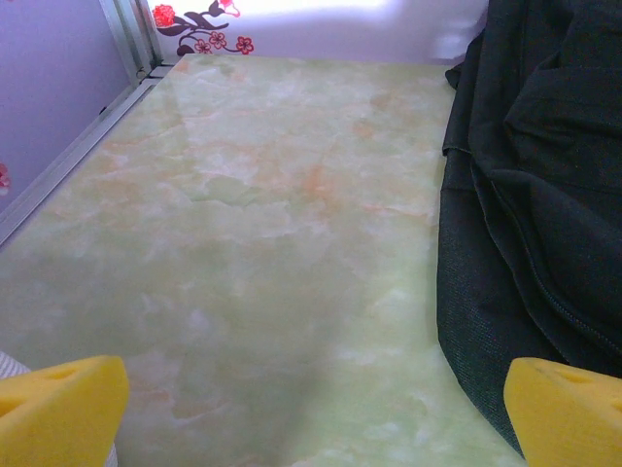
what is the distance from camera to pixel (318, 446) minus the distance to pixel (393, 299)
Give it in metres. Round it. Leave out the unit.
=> -0.05
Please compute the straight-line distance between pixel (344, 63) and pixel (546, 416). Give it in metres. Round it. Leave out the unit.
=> 0.37
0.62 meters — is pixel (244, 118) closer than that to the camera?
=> Yes
